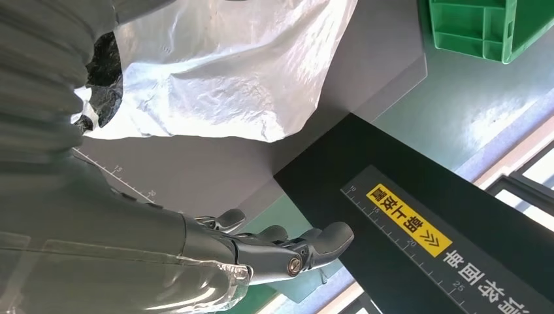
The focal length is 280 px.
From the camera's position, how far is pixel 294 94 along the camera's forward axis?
305 mm
